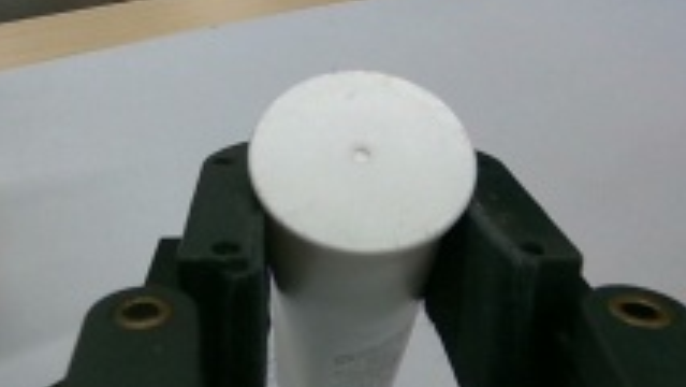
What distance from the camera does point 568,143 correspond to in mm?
392

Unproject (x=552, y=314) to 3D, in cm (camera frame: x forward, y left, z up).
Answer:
(7.9, -2.3, -1.3)

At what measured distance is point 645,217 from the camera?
35.2 centimetres

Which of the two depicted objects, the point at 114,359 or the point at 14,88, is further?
the point at 14,88

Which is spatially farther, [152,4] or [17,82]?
[152,4]

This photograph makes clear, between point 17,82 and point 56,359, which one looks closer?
point 56,359

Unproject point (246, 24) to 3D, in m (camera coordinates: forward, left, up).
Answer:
(0.448, 0.064, 0.110)

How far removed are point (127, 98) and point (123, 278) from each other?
0.13 meters

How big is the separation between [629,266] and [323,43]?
222 mm

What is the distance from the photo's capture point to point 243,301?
0.08m

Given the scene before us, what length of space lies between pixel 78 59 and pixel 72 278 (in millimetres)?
173

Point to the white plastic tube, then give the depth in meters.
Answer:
(359, 233), 0.086 meters

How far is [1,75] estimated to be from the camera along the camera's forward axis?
0.37 metres

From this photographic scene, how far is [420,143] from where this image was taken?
0.09 m

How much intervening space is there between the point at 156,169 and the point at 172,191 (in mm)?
18

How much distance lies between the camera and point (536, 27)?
496mm

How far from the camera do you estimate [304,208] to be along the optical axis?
0.09 metres

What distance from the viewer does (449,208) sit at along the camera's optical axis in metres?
0.09
